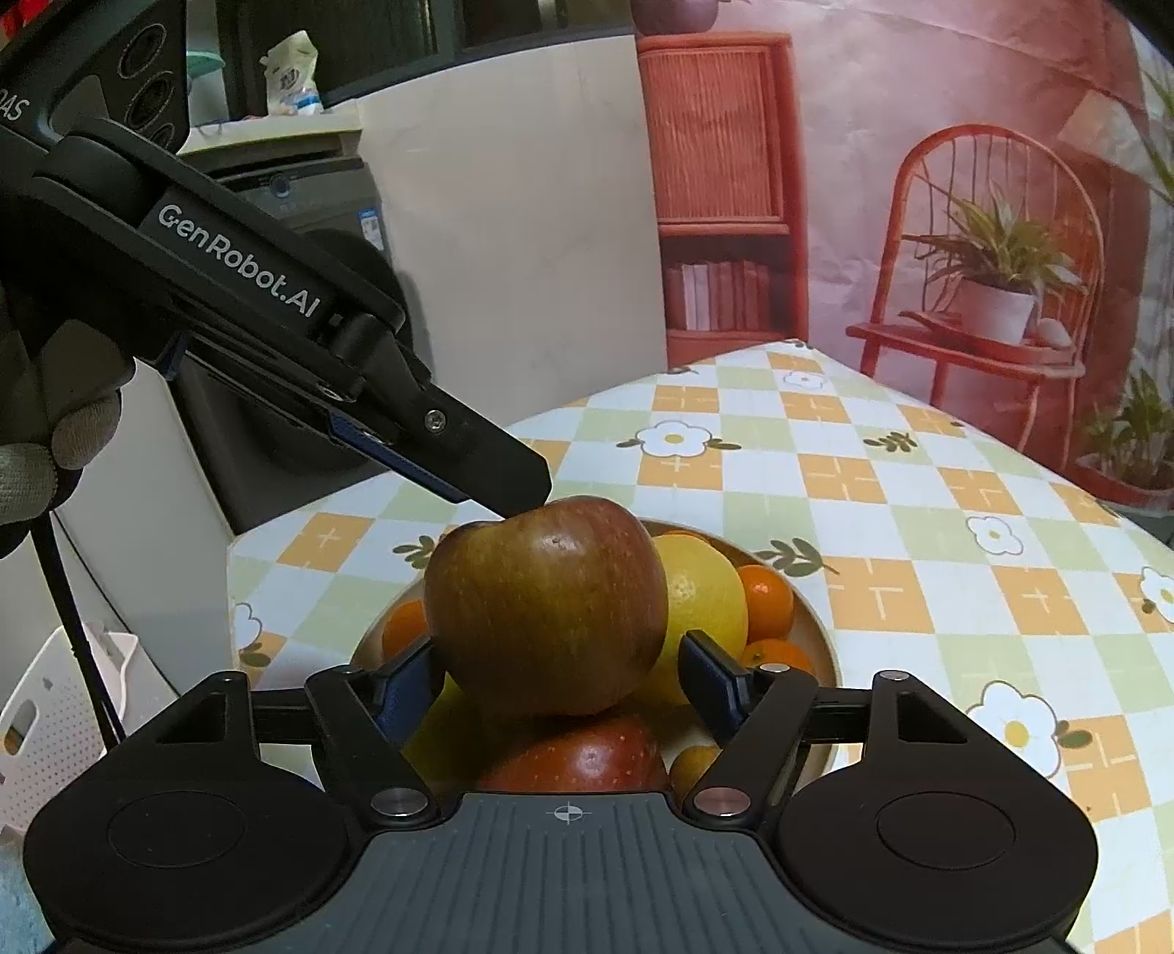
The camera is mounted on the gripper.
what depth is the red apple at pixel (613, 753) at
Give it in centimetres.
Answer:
Around 12 cm.
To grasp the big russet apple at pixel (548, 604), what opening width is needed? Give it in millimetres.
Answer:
Around 56 mm.
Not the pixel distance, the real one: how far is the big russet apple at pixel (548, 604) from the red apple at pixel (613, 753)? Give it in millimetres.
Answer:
Around 44 mm.
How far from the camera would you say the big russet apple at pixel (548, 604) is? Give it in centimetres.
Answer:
Around 11 cm.
